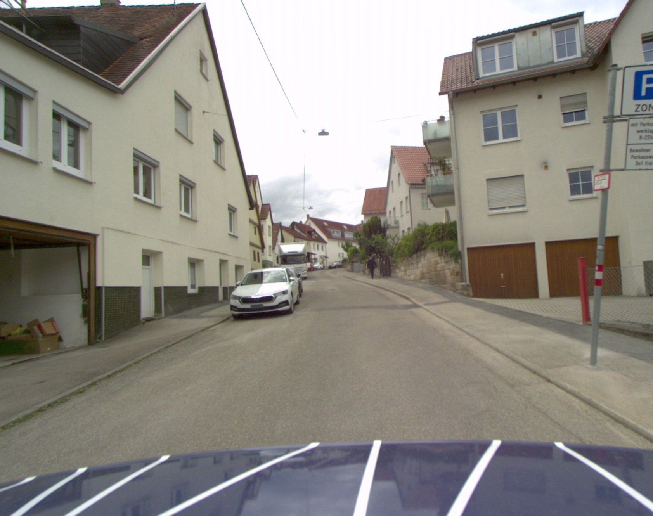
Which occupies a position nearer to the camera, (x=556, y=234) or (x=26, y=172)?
(x=26, y=172)

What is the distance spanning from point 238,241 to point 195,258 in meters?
4.64

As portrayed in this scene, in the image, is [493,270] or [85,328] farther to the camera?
[493,270]

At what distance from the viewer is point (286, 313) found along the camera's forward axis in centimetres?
1058

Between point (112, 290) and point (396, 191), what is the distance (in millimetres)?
28483

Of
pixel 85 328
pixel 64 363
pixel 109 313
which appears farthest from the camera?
pixel 109 313

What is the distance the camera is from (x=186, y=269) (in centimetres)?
1318

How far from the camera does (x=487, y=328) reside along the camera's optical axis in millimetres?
7171

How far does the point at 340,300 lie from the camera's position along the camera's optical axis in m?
14.8

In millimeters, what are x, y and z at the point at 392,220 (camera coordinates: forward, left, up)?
(33711, -6627, 3611)

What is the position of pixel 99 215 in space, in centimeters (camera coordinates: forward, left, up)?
(942, 530, 99)

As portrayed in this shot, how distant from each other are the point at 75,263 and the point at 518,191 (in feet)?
45.4

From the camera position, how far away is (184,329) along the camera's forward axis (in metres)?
10.4

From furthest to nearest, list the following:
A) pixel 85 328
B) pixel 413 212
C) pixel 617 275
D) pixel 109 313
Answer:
pixel 413 212, pixel 617 275, pixel 109 313, pixel 85 328

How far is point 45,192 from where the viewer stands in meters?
8.08

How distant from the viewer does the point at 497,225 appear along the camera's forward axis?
12.8 m

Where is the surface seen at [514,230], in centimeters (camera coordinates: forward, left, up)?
(1251, -722, 106)

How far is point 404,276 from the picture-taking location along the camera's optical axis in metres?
22.6

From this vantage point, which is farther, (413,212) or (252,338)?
(413,212)

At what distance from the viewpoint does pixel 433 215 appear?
97.3ft

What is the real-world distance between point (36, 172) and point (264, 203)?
44.9 m

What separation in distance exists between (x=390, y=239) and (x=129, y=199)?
84.2 feet

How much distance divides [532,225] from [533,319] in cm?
620
